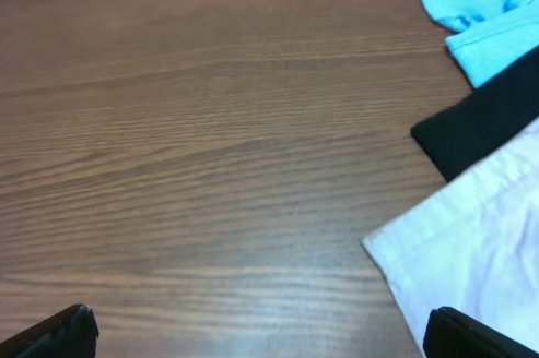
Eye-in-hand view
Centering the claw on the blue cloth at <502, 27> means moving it 22.4 centimetres to the right and 7.7 centimetres up.
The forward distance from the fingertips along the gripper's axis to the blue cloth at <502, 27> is 29.2 centimetres.
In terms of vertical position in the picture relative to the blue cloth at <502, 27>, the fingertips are further down.
